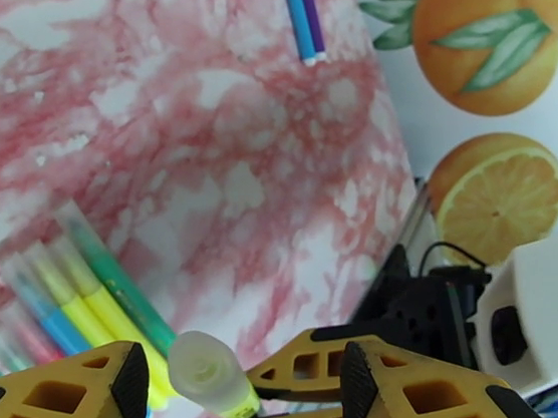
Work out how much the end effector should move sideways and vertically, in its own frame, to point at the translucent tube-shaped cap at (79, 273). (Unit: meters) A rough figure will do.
Left 0.09 m and down 0.07 m
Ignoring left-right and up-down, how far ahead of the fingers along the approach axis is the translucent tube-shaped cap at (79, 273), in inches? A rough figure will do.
Approximately 4 in
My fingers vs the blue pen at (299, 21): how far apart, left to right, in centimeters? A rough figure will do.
Right 6 cm
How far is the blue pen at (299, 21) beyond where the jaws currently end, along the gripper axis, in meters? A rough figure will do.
Approximately 0.41 m
